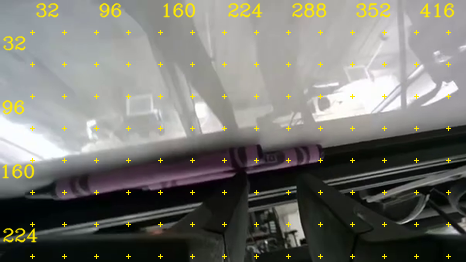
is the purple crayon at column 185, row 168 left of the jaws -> Yes
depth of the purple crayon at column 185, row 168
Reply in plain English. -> The camera depth at the purple crayon at column 185, row 168 is 0.103 m.
